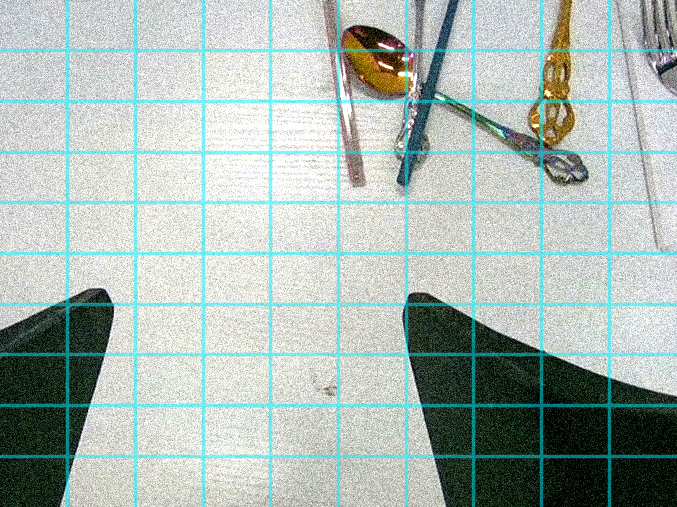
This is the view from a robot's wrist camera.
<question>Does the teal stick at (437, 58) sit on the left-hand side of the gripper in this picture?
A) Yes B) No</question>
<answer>B)</answer>
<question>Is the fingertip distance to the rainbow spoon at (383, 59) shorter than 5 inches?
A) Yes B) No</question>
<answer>B)</answer>
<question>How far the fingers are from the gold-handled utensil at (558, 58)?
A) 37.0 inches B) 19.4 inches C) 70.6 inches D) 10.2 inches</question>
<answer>D)</answer>
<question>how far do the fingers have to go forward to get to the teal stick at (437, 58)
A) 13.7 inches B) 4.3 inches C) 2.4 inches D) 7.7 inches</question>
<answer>D)</answer>
